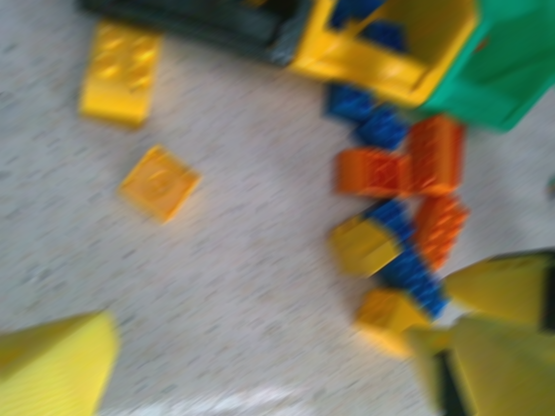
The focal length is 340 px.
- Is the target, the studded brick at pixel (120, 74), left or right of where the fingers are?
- Looks like left.
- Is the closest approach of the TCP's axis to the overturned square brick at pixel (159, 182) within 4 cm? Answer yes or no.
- no
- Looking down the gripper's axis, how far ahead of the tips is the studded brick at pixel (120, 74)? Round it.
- About 12 cm along the axis.
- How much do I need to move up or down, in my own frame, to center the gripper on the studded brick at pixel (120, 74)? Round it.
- Roughly 6 cm up.
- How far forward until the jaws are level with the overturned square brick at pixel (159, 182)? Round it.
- Around 10 cm forward.
